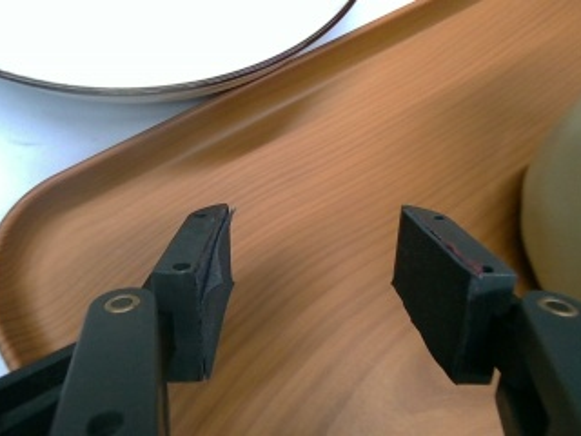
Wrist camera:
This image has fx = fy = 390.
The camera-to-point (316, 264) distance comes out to 13.5 centimetres.
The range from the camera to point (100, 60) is 13.2 centimetres.
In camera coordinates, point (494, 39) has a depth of 17.7 centimetres.
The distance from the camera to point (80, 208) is 12.5 centimetres.
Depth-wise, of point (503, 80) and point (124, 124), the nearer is point (124, 124).
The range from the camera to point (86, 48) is 13.2 centimetres.
